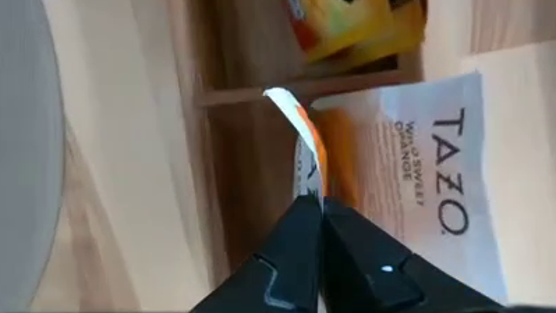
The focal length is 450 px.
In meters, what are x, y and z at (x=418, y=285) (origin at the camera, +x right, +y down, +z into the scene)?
(0.020, 0.019, 0.065)

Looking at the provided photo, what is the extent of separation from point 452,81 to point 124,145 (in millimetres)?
145

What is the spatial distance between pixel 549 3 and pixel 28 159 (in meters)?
0.24

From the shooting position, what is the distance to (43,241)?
0.22m

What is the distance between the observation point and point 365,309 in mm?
70

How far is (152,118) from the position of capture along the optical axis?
0.666 ft

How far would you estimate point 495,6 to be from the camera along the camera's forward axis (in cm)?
18.0

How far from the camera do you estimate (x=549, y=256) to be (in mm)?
194

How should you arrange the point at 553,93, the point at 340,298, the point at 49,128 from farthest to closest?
the point at 49,128, the point at 553,93, the point at 340,298

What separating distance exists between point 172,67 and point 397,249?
149 millimetres

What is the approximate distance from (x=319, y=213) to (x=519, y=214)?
0.14m

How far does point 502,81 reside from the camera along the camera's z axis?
0.604 ft

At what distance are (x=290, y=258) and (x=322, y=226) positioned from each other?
0.02m

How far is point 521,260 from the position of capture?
0.20 metres

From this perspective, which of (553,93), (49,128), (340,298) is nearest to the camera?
(340,298)

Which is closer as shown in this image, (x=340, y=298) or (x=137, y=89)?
(x=340, y=298)

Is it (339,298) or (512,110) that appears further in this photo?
(512,110)

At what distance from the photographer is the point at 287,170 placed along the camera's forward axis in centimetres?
19.7

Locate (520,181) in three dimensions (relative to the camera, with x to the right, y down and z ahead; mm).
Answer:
(102, 11, 190)

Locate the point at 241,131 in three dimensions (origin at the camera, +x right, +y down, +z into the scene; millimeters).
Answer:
(-16, -11, 196)

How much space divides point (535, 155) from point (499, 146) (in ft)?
0.05

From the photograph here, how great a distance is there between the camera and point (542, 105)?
0.18 metres
